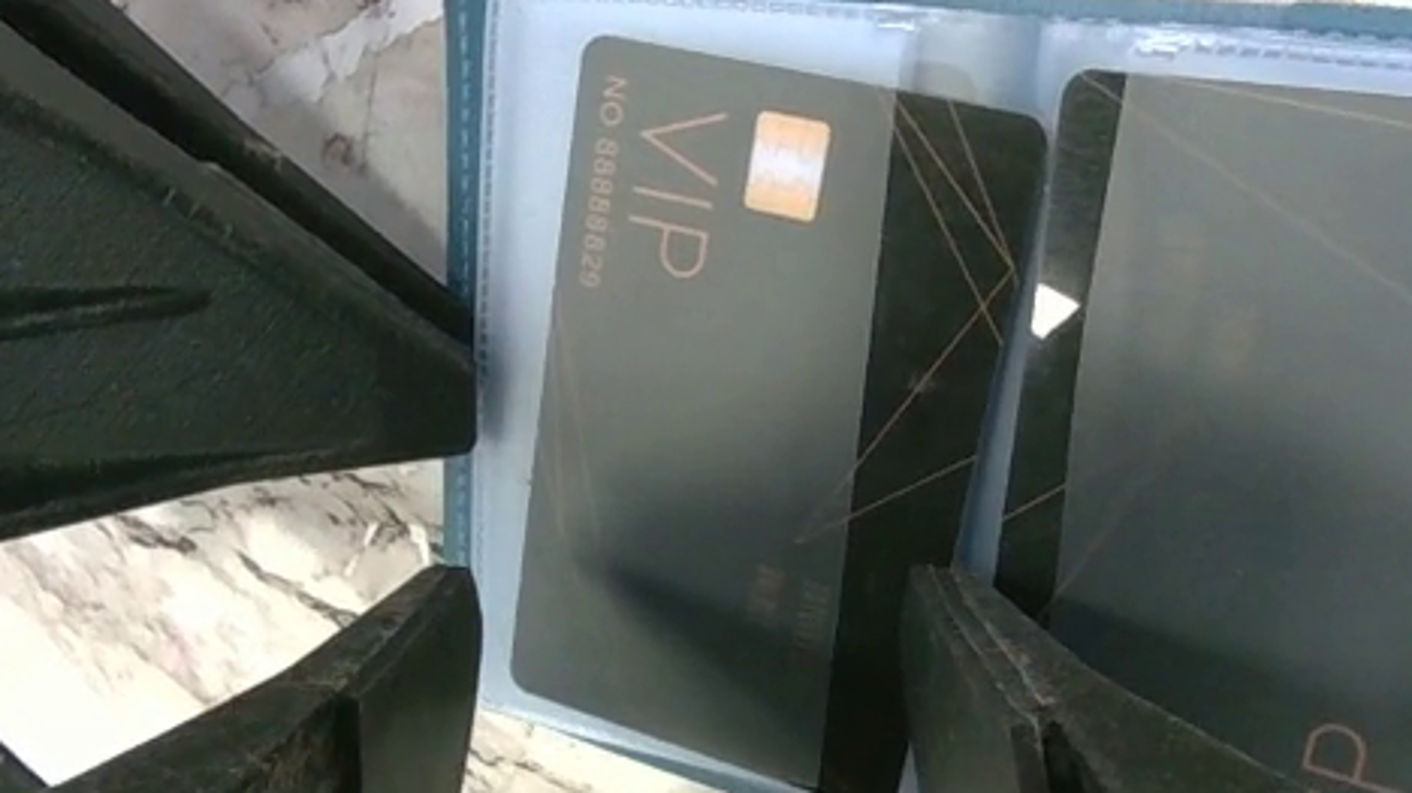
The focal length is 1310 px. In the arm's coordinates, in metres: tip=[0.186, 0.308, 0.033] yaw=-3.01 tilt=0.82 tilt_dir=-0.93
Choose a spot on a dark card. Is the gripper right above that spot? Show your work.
Dark card: at (1353, 272)
Spot straight below the gripper: (748, 565)
Error right in the image ≈ 0.065 m
Error up in the image ≈ 0.037 m
Image right, in the arm's axes = (cos(yaw), sin(yaw)) = (cos(-3.01), sin(-3.01)) = (-0.991, -0.131)
Image up, in the arm's axes = (-sin(yaw), cos(yaw)) = (0.131, -0.991)
Move = error right * image right + error up * image up = 0.065 * (-0.991, -0.131) + 0.037 * (0.131, -0.991) = (-0.060, -0.045) m
Target = tip + move = (0.186, 0.308) + (-0.060, -0.045) = (0.126, 0.263) m
Length of the move = sqrt((-0.060)^2 + (-0.045)^2) = 0.075 m
Lined up (within 0.02 m)? 0.075 >= 0.02, so no
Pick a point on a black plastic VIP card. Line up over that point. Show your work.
Black plastic VIP card: at (795, 230)
Spot straight below the gripper: (748, 565)
Error right in the image ≈ 0.007 m
Error up in the image ≈ 0.040 m
Image right, in the arm's axes = (cos(yaw), sin(yaw)) = (cos(-3.01), sin(-3.01)) = (-0.991, -0.131)
Image up, in the arm's axes = (-sin(yaw), cos(yaw)) = (0.131, -0.991)
Move = error right * image right + error up * image up = 0.007 * (-0.991, -0.131) + 0.040 * (0.131, -0.991) = (-0.002, -0.041) m
Target = tip + move = (0.186, 0.308) + (-0.002, -0.041) = (0.184, 0.267) m
Length of the move = sqrt((-0.002)^2 + (-0.041)^2) = 0.041 m
Lined up before moving (within 0.02 m)? 0.041 >= 0.02, so no
